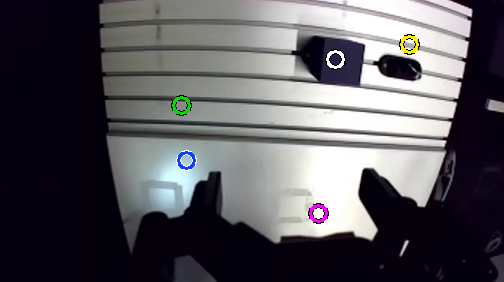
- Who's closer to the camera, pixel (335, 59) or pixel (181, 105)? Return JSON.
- {"estimate": "pixel (335, 59)"}
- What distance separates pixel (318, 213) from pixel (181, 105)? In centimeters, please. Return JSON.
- {"estimate_cm": 40.0}
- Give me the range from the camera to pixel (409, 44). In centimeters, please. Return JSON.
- {"estimate_cm": 49.8}
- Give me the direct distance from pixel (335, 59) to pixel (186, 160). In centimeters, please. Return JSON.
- {"estimate_cm": 35.0}
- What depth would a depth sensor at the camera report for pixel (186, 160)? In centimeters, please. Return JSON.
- {"estimate_cm": 59.0}
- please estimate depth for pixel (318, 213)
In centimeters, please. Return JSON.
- {"estimate_cm": 65.3}
